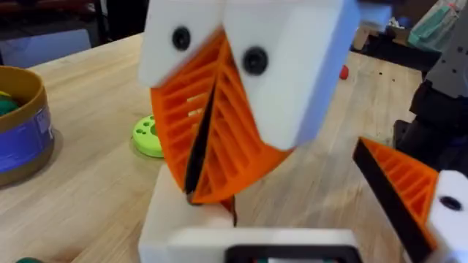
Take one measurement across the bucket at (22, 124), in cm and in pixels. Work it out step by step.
True size ≈ 13.9 cm
Opposite edges: (27, 70), (27, 177)
Size in pixels = 177 - 70 = 107 px
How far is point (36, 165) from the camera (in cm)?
33.4
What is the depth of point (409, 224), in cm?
14.5
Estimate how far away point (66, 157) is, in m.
0.368
